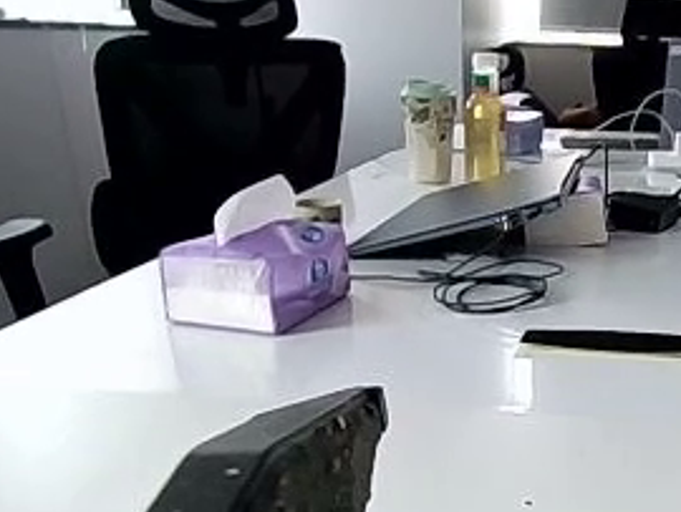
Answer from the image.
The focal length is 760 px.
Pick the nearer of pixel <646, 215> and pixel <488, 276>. Pixel <488, 276>.
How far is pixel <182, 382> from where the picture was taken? Roughly 53.7 cm.
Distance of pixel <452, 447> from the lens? Roughly 41.7 cm.
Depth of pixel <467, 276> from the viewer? Roughly 72.4 cm.
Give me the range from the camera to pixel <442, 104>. Roughly 118.8 cm.
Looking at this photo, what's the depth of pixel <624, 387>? Roughly 47.2 cm.
